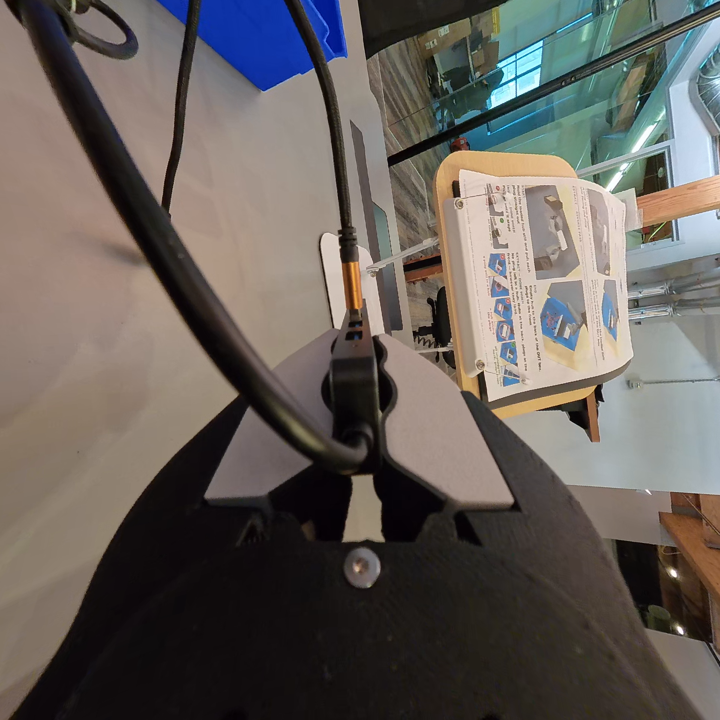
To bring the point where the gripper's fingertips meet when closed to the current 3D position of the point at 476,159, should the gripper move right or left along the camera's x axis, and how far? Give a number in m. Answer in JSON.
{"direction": "right", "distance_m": 0.146}

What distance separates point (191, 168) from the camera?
0.823 feet

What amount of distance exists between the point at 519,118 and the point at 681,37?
6.204 ft

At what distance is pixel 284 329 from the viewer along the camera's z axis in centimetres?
32.8

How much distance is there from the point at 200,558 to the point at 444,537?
0.145ft

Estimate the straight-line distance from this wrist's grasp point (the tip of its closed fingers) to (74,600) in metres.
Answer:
0.204

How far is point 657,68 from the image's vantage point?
3.383 m

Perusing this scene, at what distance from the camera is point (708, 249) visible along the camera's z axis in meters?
2.898

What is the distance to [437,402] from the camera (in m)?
0.088

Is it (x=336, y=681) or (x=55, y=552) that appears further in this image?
(x=55, y=552)

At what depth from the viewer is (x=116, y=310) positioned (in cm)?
19.1

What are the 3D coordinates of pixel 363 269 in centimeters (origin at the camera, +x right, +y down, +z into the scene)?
(0.5, -15.4, 51.0)

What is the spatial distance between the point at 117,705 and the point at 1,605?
18.2 cm

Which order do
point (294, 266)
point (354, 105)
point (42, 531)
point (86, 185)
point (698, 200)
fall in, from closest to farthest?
point (42, 531)
point (86, 185)
point (294, 266)
point (354, 105)
point (698, 200)

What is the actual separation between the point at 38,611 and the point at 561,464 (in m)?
5.152

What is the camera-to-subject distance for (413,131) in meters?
3.848

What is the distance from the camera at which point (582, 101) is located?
4083 millimetres

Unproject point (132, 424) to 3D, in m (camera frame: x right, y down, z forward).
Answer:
(-0.144, 0.041, 0.191)

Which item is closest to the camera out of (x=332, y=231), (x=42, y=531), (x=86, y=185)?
(x=42, y=531)

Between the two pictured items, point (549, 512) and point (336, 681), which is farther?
point (549, 512)

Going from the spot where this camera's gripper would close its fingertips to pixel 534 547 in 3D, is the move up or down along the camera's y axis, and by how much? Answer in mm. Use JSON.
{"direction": "down", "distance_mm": 45}

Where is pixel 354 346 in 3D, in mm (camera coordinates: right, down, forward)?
(-2, -4, 86)

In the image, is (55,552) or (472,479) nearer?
(472,479)

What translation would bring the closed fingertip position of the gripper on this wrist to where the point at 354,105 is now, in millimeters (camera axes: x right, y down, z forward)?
(-10, -474, 433)

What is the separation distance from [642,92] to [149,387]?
601.9 centimetres

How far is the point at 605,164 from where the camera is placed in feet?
10.387

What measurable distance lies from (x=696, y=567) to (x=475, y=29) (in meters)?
8.882
